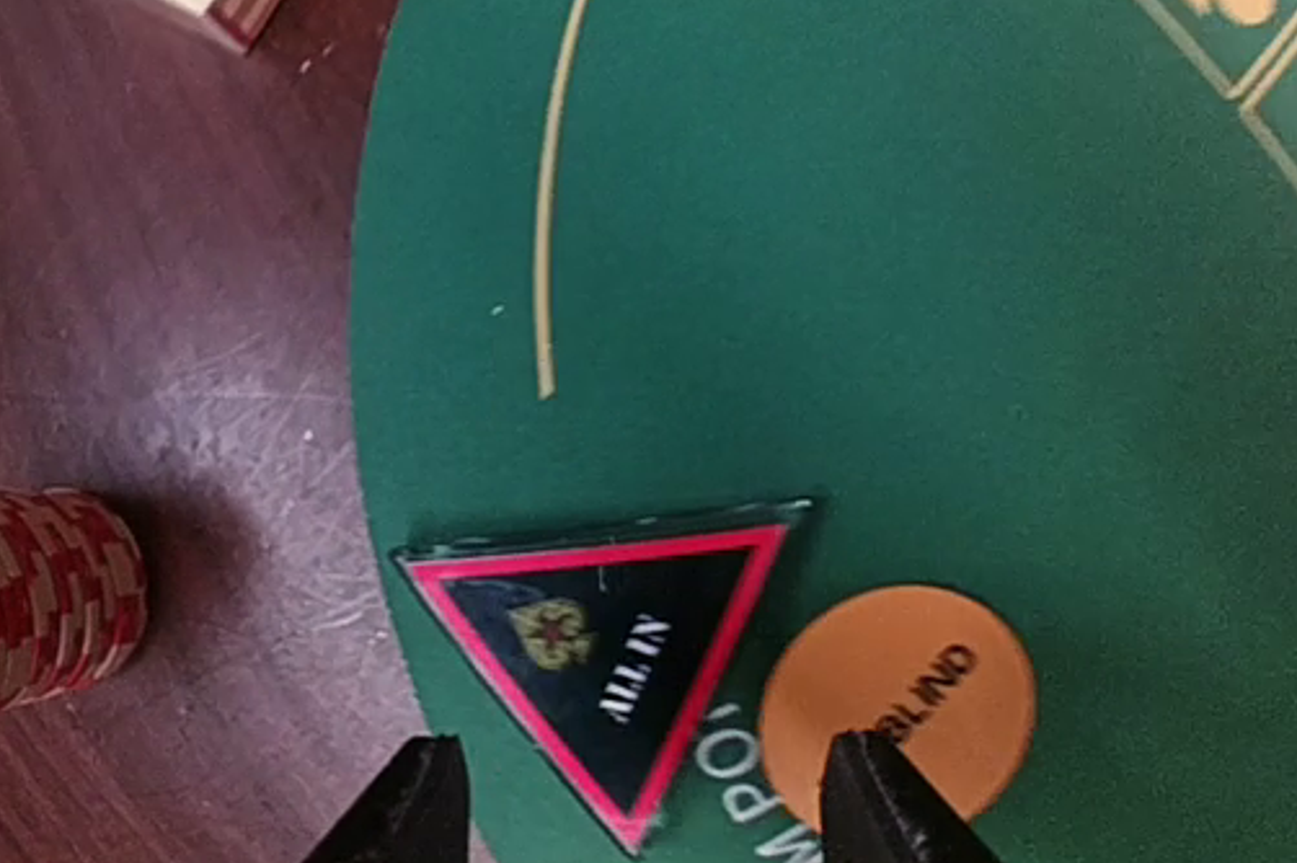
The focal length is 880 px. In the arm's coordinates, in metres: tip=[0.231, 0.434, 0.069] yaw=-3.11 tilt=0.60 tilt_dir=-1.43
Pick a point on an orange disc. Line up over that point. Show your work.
Orange disc: at (915, 665)
Going straight down, the gripper lands at: (666, 687)
Offset right in the image: about 0.043 m
Offset up in the image: about 0.002 m
Image right, in the arm's axes = (cos(yaw), sin(yaw)) = (cos(-3.11), sin(-3.11)) = (-1.000, -0.032)
Image up, in the arm's axes = (-sin(yaw), cos(yaw)) = (0.032, -1.000)
Move = offset right * image right + offset up * image up = 0.043 * (-1.000, -0.032) + 0.002 * (0.032, -1.000) = (-0.043, -0.003) m
New position = tip + move = (0.231, 0.434) + (-0.043, -0.003) = (0.188, 0.431) m
Distance to move = sqrt((-0.043)^2 + (-0.003)^2) = 0.043 m
Lined up to begin with (within 0.02 m)? 0.043 >= 0.02, so no
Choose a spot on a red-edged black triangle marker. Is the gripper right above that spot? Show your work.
Red-edged black triangle marker: at (600, 629)
Going straight down, the gripper lands at: (666, 687)
Offset right in the image: about -0.011 m
Offset up in the image: about 0.010 m
Image right, in the arm's axes = (cos(yaw), sin(yaw)) = (cos(-3.11), sin(-3.11)) = (-1.000, -0.032)
Image up, in the arm's axes = (-sin(yaw), cos(yaw)) = (0.032, -1.000)
Move = offset right * image right + offset up * image up = -0.011 * (-1.000, -0.032) + 0.010 * (0.032, -1.000) = (0.011, -0.010) m
New position = tip + move = (0.231, 0.434) + (0.011, -0.010) = (0.242, 0.424) m
Distance to move = sqrt(0.011^2 + (-0.010)^2) = 0.015 m
Lined up (within 0.02 m)? 0.015 < 0.02, so yes
